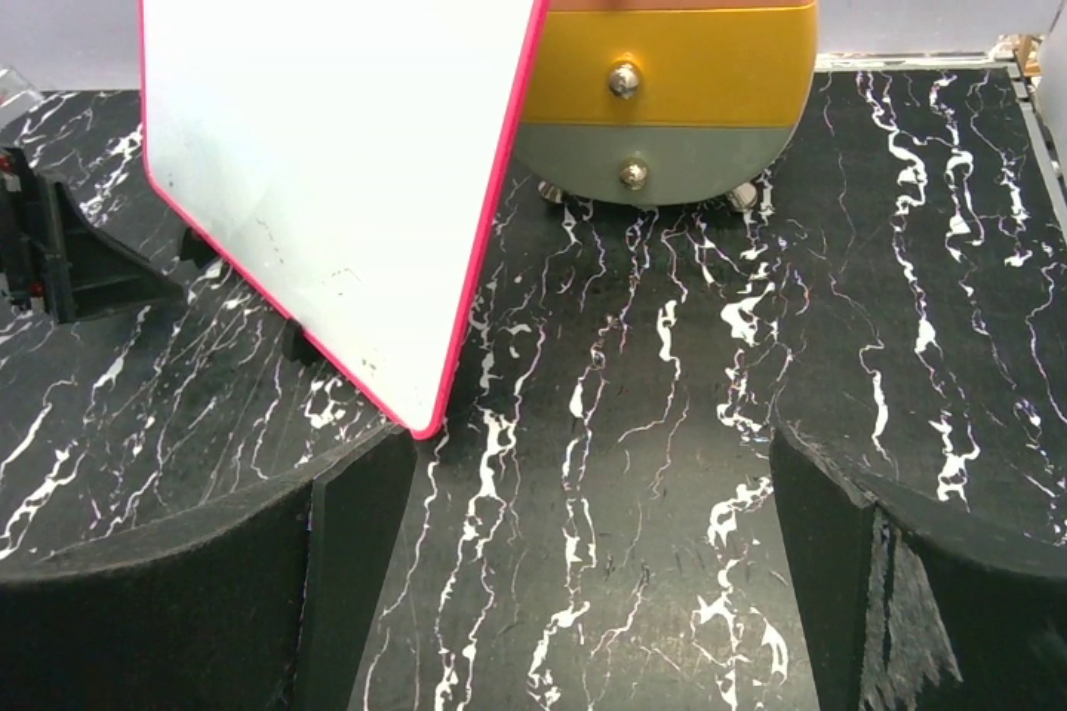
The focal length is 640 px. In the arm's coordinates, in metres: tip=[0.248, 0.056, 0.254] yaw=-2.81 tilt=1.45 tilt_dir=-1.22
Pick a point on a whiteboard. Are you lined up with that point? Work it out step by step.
Whiteboard: at (331, 111)
Going straight down, the gripper lands at: (659, 635)
Offset right in the image ≈ -0.175 m
Offset up in the image ≈ 0.271 m
Image right, in the arm's axes = (cos(yaw), sin(yaw)) = (cos(-2.81), sin(-2.81)) = (-0.946, -0.326)
Image up, in the arm's axes = (-sin(yaw), cos(yaw)) = (0.326, -0.946)
Move = offset right · image right + offset up · image up = -0.175 · (-0.946, -0.326) + 0.271 · (0.326, -0.946) = (0.254, -0.199) m
New position = tip + move = (0.248, 0.056) + (0.254, -0.199) = (0.502, -0.143) m
Distance to move = √(0.254² + (-0.199)²) = 0.323 m
Lined up (within 0.02 m)? 0.323 ≥ 0.02, so no
